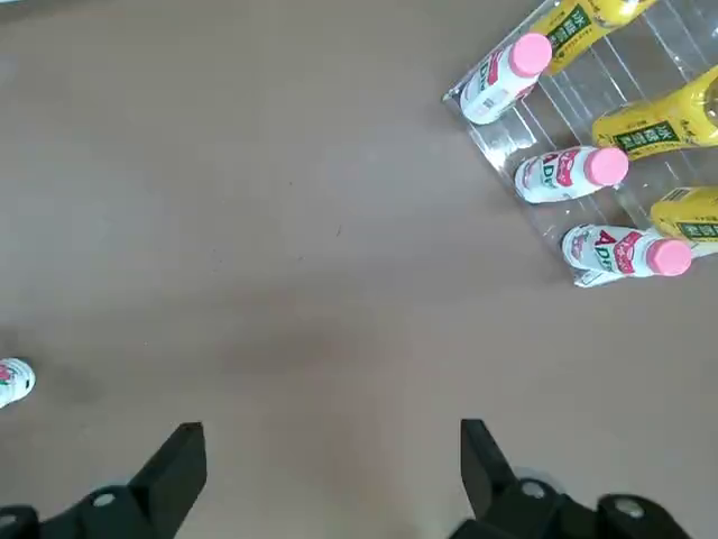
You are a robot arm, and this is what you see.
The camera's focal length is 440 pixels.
forward gripper travel left to the bottle at column 507, row 75	12.9 in
the pink cap at column 532, row 53 fingertip range	16.8 in
left or right from the fingertips to the bottle at column 507, row 75	Right
gripper-frame vertical shift to the bottle at column 507, row 75	Up by 8.8 in
